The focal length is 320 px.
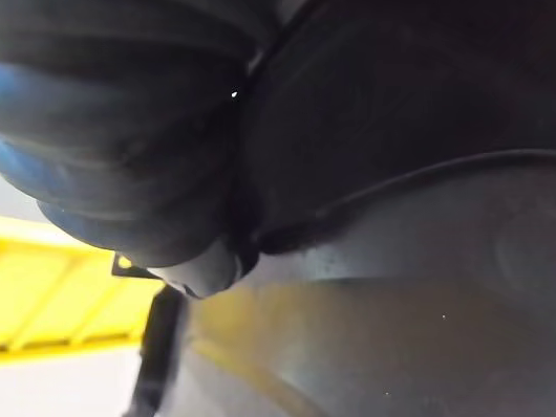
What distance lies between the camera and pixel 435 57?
64 mm

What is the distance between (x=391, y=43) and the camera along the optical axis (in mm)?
65

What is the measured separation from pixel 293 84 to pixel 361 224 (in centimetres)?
3.6

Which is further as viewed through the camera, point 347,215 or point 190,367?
point 190,367

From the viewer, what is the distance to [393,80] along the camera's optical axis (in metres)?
0.067

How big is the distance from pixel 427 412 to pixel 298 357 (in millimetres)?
34

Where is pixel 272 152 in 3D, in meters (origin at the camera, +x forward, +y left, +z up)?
(0.079, 0.001, 0.014)

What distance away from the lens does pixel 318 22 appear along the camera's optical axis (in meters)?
0.065

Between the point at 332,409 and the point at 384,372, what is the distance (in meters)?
0.017

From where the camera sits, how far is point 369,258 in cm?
7.6

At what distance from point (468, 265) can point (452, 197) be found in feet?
0.047

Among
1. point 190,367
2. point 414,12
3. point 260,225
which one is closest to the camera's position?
point 414,12

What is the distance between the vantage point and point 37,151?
6.0 centimetres

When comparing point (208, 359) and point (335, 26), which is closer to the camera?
point (335, 26)

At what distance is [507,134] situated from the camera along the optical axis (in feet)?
0.204

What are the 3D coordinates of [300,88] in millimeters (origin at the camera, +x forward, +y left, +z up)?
(72, -5, 27)

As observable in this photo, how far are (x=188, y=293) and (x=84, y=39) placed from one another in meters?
0.073

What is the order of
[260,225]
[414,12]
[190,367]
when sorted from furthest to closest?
[190,367] → [260,225] → [414,12]

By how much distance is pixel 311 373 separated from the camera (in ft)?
0.267

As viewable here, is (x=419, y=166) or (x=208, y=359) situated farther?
(x=208, y=359)

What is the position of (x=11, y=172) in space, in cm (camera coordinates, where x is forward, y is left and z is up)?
(6.5, 5.6, 0.8)

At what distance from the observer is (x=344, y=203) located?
0.079 meters
